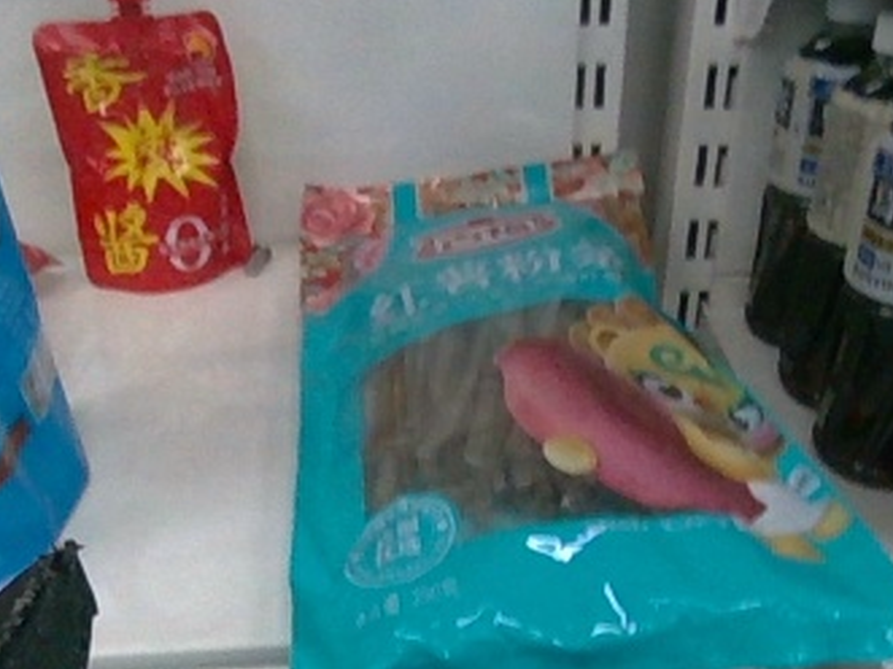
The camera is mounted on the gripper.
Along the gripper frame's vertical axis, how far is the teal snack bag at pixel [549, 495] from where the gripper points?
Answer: down 0.16 m
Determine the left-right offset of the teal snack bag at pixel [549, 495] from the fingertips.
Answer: right 0.03 m
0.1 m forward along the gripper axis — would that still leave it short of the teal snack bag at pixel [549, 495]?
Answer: yep
